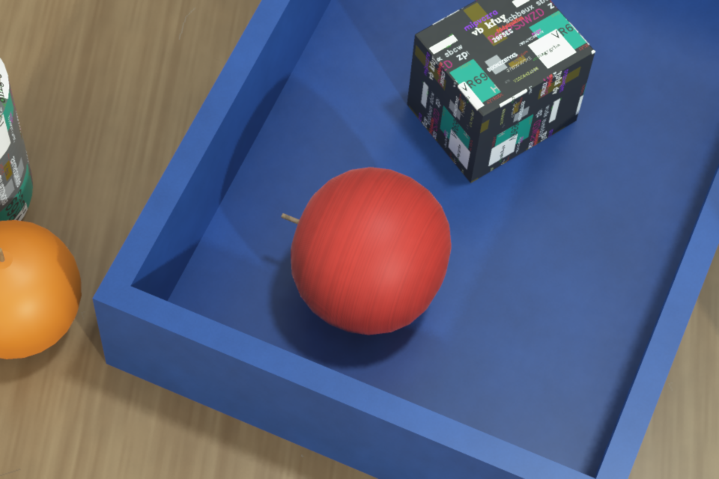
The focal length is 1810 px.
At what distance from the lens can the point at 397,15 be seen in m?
1.017

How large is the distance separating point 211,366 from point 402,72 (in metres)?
0.229

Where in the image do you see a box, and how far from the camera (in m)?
[497, 80], 0.916 m

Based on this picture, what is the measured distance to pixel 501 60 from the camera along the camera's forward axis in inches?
36.29

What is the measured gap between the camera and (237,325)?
923 mm

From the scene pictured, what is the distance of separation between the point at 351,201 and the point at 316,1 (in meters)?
0.166

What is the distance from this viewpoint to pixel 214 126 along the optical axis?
89.4cm

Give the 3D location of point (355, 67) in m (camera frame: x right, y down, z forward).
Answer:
(-0.002, -0.095, 0.999)

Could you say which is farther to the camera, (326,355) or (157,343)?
(326,355)

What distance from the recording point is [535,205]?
0.962 metres

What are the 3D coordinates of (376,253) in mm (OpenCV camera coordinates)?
(8, 7, 858)

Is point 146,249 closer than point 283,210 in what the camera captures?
Yes

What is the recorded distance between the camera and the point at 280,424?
0.883 meters

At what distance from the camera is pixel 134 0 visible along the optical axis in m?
1.018

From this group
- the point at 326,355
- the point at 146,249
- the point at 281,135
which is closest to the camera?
the point at 146,249

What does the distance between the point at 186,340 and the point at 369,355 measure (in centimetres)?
11.5

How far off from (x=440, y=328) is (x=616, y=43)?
205mm

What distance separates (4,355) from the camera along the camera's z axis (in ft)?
2.897
